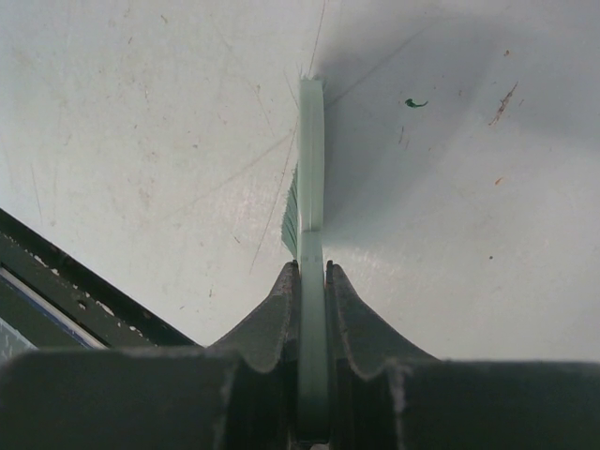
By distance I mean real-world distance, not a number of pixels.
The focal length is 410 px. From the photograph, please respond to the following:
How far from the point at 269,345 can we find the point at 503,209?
0.608 ft

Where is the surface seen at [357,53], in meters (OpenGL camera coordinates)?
(0.034, 0.099, -0.233)

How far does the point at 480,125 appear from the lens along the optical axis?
21.2 cm

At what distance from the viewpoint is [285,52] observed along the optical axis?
252 millimetres

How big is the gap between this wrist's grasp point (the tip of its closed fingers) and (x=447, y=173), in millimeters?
119

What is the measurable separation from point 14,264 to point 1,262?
0.083 ft

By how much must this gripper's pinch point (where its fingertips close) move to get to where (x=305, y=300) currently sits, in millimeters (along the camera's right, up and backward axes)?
(-4, -3, 42)

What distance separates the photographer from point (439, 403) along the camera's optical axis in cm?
3.1

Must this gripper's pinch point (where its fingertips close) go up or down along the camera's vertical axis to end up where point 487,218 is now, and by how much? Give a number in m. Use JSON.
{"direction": "up", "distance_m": 0.020}

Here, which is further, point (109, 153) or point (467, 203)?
point (109, 153)

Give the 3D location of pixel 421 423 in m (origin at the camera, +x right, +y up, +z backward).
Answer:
(0.009, -0.015, -0.031)

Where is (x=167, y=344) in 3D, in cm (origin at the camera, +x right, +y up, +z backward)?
(-12.3, -11.1, -38.1)

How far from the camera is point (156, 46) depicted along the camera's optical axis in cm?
29.7

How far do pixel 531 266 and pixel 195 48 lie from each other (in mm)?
256

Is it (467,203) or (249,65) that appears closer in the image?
(467,203)

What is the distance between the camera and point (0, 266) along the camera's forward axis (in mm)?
475

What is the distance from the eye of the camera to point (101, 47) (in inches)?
12.63

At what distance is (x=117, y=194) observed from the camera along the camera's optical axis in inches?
14.01

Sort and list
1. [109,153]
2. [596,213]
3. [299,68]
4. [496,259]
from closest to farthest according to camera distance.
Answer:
[596,213] → [496,259] → [299,68] → [109,153]

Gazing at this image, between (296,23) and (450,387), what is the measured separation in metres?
0.25

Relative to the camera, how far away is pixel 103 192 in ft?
1.19

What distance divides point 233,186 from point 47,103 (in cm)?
20.5

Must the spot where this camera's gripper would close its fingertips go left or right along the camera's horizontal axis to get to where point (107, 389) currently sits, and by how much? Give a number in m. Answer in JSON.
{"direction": "left", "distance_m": 0.021}

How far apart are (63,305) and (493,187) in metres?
0.43

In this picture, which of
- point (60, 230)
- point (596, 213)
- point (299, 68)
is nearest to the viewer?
point (596, 213)

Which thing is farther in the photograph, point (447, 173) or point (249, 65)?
point (249, 65)

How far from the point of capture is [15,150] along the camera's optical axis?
40.6cm
